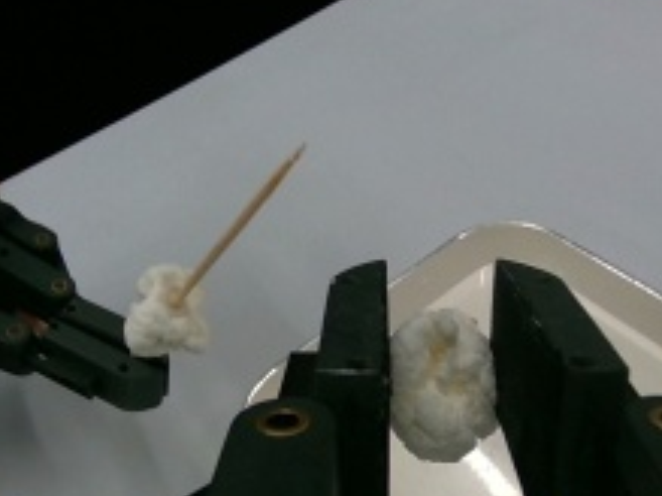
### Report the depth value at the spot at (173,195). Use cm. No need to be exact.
around 43 centimeters

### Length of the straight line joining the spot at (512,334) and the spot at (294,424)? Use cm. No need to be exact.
around 3 centimeters

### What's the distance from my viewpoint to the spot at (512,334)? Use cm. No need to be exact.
around 9 centimeters

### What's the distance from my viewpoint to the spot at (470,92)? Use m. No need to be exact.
around 0.40 meters

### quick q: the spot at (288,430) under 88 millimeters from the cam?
yes

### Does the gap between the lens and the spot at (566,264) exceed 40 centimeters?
no

